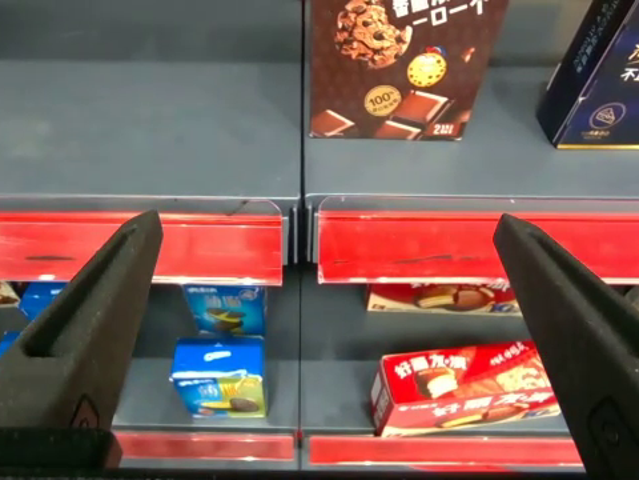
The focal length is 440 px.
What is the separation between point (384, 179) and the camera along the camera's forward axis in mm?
248

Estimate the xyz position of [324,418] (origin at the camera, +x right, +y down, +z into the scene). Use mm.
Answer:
(5, 237, 580)

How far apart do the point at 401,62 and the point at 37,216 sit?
208mm

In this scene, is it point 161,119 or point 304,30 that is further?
point 304,30

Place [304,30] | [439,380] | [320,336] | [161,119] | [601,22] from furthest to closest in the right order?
1. [320,336]
2. [439,380]
3. [304,30]
4. [161,119]
5. [601,22]

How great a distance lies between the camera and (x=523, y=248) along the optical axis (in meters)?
0.111

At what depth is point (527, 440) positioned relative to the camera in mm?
576

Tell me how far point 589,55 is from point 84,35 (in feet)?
1.152

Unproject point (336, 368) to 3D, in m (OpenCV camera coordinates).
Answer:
(0.023, 0.183, 0.621)

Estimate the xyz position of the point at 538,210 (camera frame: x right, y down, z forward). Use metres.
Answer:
(0.120, -0.016, 0.243)

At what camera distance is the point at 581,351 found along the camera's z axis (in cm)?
8.9

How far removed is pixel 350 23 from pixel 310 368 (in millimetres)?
500

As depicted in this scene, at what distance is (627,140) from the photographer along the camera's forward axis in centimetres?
26.6

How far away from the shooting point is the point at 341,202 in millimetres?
238

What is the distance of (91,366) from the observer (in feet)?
0.252

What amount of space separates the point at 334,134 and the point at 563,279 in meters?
0.189

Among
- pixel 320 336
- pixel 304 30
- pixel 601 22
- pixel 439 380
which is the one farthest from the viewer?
pixel 320 336

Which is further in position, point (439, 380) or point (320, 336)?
point (320, 336)

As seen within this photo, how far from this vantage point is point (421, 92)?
0.798ft

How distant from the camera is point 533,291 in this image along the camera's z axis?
10.7 centimetres

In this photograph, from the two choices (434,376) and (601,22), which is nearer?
(601,22)

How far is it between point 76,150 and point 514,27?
0.342m
